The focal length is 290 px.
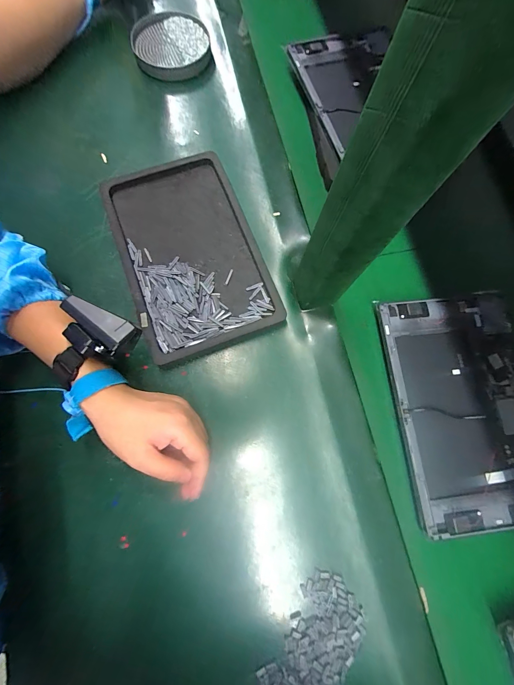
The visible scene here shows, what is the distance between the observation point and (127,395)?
0.27m

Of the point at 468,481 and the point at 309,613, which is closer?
the point at 309,613

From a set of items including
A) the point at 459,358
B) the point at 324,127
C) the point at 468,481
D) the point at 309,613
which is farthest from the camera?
the point at 324,127

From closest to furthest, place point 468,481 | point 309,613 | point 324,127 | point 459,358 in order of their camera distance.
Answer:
1. point 309,613
2. point 468,481
3. point 459,358
4. point 324,127

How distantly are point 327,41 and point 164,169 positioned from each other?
0.32 meters

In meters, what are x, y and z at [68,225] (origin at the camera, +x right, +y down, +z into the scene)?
(-0.241, -0.149, 0.369)

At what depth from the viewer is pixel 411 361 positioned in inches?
13.39

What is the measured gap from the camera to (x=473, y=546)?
0.30m

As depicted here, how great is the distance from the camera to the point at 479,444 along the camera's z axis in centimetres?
32.1

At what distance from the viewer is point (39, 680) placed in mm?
266

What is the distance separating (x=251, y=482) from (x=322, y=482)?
0.07 meters

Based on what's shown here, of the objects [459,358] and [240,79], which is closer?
[459,358]

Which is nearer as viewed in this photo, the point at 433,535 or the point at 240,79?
the point at 433,535

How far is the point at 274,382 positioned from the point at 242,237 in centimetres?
18.3

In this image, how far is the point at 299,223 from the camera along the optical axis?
1.238 ft

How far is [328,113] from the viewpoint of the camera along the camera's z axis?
408 millimetres

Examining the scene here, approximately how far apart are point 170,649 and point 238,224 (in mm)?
457

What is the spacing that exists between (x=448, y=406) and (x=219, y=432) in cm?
26.0

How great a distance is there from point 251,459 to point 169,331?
0.547 feet

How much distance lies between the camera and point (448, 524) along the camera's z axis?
0.30 meters

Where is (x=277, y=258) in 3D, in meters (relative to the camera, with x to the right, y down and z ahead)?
(0.026, -0.106, 0.364)

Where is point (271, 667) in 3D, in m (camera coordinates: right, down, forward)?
(0.013, 0.304, 0.270)

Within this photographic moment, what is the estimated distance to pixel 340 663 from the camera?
27.1 centimetres
